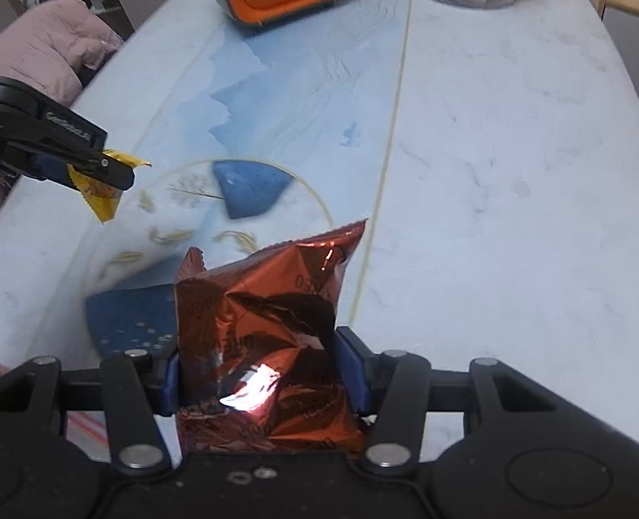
| distance from the surface at [569, 189] to the surface at [298, 357] | 35.1 centimeters |
| camera depth of the surface at [288, 28] | 53.6 centimeters |
| depth to the surface at [360, 40] | 49.5 centimeters |
| sensor-to-surface at [569, 189] distance | 34.4 centimeters |
| the surface at [559, 77] depth value | 41.8 centimeters |
| the surface at [298, 357] depth value | 10.9 centimeters |
| Distance (the surface at [288, 28], the surface at [360, 40]) | 11.6 centimeters |
| distance between the surface at [430, 155] and the surface at [559, 77] | 22.8 centimeters |
